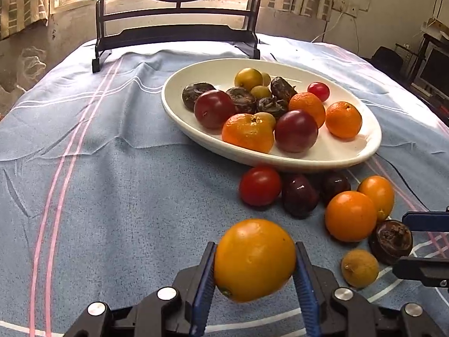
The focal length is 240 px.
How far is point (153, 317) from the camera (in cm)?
6.4
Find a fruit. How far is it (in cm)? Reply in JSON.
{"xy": [255, 259], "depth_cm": 9.6}
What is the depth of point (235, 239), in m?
0.102
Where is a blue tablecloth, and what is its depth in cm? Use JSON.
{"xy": [82, 187], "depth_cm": 16.0}
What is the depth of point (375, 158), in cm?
26.3
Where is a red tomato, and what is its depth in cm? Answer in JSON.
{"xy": [259, 185], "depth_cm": 16.9}
